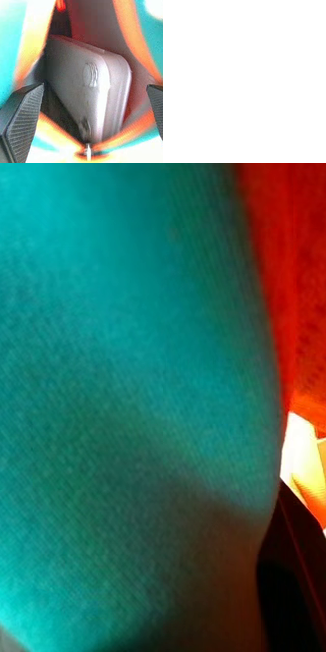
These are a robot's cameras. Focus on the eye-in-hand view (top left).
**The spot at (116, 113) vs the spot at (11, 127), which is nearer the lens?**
the spot at (11, 127)

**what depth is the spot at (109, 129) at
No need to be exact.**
6 inches

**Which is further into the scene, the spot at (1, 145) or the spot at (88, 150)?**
the spot at (88, 150)

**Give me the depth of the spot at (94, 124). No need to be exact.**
6 inches

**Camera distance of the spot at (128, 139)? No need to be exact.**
5 inches

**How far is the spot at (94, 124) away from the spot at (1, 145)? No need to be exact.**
4 inches

